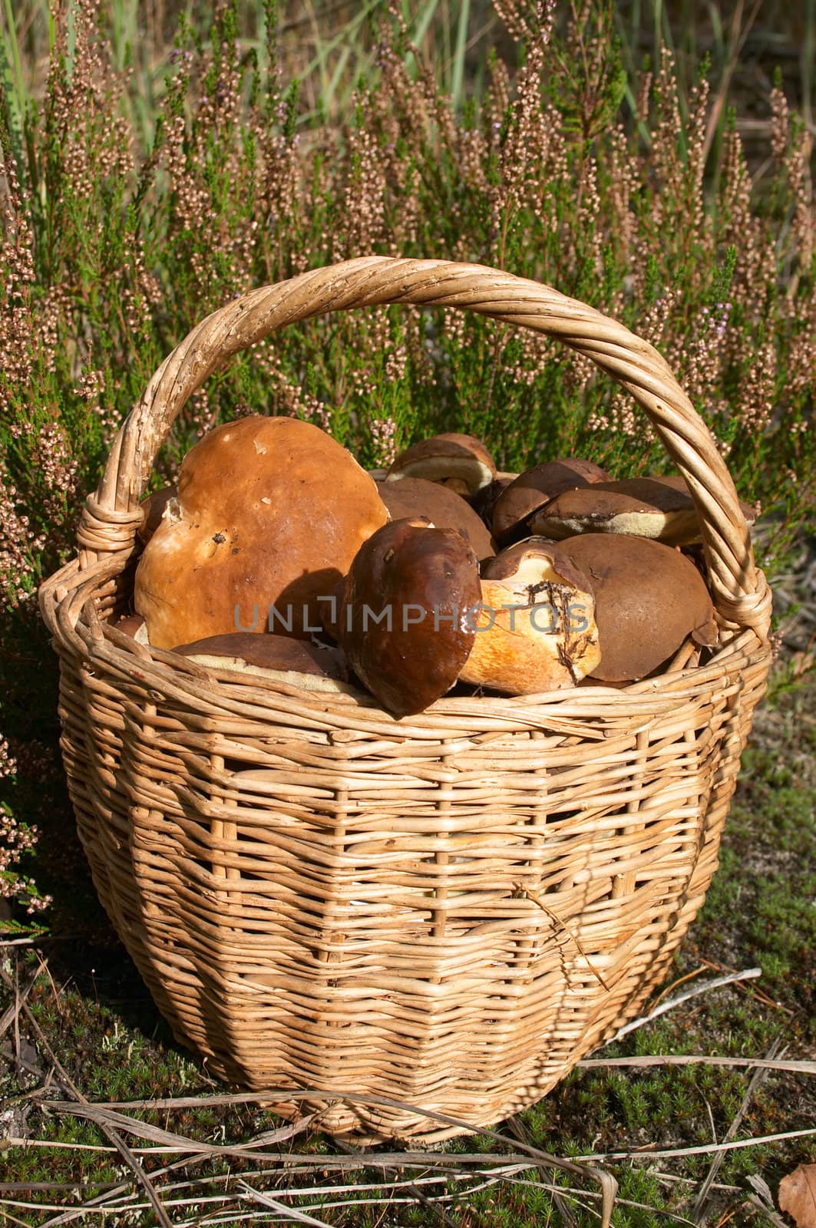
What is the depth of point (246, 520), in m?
0.968
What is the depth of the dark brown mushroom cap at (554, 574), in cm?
92.1
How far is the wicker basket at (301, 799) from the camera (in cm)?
91.1
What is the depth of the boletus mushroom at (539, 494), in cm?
102.7
